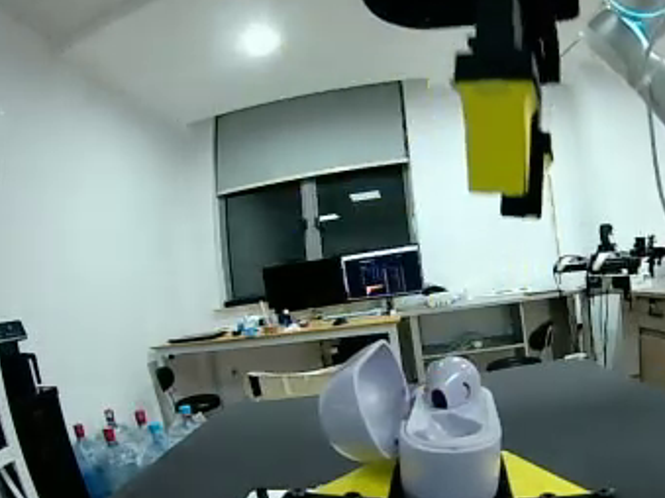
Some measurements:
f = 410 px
In camera coordinates, the surface at (410, 228) has a depth of three hundred four centimetres.
In camera coordinates, the surface at (634, 349) has a depth of one hundred sixty-two centimetres.
In camera coordinates, the surface at (479, 326) has a depth of two hundred sixty-three centimetres.
In camera coordinates, the surface at (238, 171) has a depth of three hundred thirty-eight centimetres.
